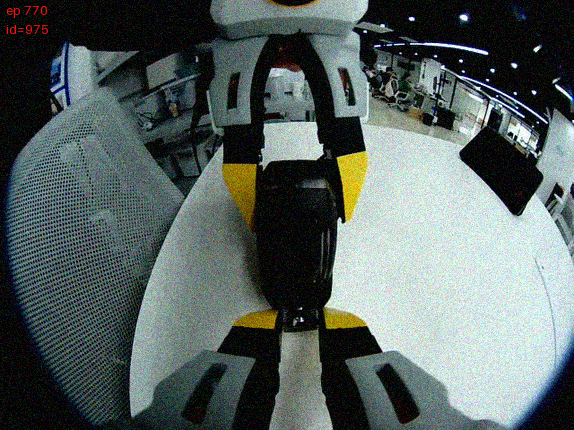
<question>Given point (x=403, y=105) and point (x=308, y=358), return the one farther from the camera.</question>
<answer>Point (x=403, y=105).</answer>
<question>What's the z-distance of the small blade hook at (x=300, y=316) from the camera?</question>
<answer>0.110 meters.</answer>
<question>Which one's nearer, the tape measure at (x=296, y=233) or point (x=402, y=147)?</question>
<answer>The tape measure at (x=296, y=233).</answer>
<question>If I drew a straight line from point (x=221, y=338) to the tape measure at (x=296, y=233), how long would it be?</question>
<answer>0.098 meters.</answer>
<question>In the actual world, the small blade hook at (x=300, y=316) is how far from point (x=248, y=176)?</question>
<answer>0.092 meters.</answer>
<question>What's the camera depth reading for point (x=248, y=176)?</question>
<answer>0.108 meters.</answer>
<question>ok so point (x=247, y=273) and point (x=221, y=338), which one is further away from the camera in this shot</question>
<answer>Point (x=247, y=273).</answer>
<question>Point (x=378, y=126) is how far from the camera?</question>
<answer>0.420 meters.</answer>
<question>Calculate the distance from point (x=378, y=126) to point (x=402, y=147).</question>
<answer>0.126 meters.</answer>
